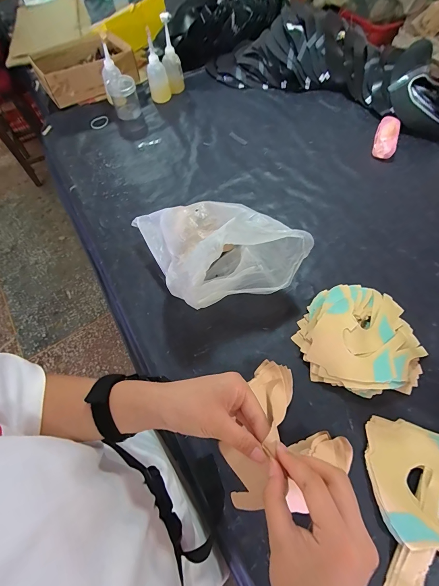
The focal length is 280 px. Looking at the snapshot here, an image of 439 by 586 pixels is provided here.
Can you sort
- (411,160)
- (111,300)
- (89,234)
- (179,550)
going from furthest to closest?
(411,160), (89,234), (111,300), (179,550)

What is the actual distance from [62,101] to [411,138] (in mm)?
1085

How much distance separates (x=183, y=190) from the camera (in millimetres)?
734

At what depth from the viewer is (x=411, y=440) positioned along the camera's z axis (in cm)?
45.7

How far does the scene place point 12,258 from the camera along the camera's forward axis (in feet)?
5.204

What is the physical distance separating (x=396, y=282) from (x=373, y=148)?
42.0cm

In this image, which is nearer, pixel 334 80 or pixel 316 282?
pixel 316 282

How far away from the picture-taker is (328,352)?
49.8 centimetres

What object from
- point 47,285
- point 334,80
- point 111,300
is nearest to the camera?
point 111,300

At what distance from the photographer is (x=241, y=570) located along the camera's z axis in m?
0.400

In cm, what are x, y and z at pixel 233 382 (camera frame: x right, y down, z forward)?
(1.4, 8.7, 26.9)

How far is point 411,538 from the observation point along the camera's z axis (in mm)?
388

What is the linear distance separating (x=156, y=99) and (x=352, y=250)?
0.798m

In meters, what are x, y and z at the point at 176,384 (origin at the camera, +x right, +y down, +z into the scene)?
(-0.042, 0.090, 0.273)

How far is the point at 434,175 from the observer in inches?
29.04

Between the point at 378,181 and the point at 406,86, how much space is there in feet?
0.984

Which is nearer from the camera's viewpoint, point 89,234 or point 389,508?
point 389,508

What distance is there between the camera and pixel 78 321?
4.565ft

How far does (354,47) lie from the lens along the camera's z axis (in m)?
0.847

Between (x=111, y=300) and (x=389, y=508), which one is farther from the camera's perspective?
(x=111, y=300)

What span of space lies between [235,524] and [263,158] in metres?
0.821

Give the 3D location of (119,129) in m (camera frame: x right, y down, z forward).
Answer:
(-0.315, -0.513, 0.866)

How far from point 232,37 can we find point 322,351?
111.9 centimetres
